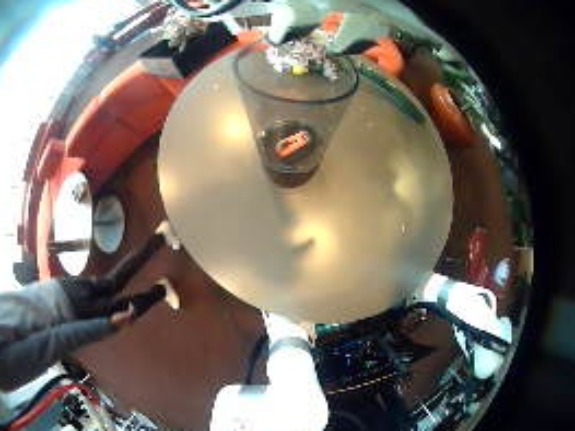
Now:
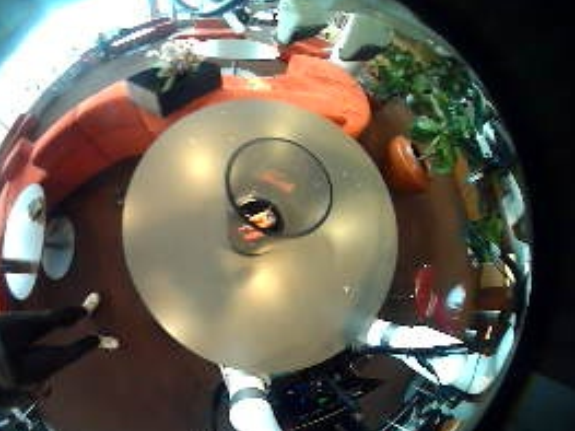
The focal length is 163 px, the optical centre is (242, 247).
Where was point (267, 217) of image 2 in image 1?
[303, 137]
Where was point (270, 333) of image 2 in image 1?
[318, 278]
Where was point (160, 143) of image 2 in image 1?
[184, 95]
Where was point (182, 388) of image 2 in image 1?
[232, 344]
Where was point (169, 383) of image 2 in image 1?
[219, 340]
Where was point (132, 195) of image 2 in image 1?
[164, 152]
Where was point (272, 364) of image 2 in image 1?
[321, 311]
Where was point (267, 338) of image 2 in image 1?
[315, 283]
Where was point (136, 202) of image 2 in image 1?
[170, 155]
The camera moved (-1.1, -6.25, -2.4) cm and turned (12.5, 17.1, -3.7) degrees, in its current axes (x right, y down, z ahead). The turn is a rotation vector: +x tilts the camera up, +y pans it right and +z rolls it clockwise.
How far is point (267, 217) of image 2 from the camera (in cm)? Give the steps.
In image 1: (303, 137)
Lens distortion: too large to triangulate
Depth ~ 31.0 cm
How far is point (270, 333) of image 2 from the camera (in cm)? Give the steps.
In image 1: (318, 278)
Lens distortion: too large to triangulate
Depth ~ 38.1 cm
